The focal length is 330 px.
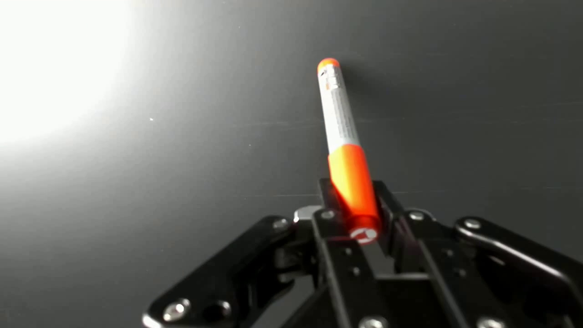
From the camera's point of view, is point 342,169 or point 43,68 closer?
point 342,169

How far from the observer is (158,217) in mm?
278

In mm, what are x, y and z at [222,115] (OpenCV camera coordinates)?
(-54, -38, 254)

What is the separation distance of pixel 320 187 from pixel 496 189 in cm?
17.5

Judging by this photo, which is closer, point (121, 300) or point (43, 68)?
point (43, 68)

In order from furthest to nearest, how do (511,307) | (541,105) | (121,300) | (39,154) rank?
(121,300)
(39,154)
(541,105)
(511,307)

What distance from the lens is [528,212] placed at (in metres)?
0.26

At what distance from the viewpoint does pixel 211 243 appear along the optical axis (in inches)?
11.07

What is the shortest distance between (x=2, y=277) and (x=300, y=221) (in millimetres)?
324

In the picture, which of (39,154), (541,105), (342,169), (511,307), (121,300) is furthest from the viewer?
(121,300)

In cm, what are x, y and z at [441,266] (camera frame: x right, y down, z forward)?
(4.1, 2.8, 9.2)

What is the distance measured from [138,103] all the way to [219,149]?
7.0 centimetres

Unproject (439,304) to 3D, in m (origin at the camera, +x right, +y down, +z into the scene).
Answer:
(0.038, 0.036, 0.086)

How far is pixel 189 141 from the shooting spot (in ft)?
0.85

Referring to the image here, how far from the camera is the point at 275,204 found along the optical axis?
0.885ft

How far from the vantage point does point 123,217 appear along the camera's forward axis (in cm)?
27.9

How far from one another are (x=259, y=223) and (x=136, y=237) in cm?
20.5

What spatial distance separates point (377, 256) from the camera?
0.28 m

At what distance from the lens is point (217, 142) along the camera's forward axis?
0.26 m

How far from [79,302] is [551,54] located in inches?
16.97

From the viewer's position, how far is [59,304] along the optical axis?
30.5 centimetres

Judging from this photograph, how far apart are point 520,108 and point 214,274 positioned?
0.821ft

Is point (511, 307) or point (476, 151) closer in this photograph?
point (511, 307)
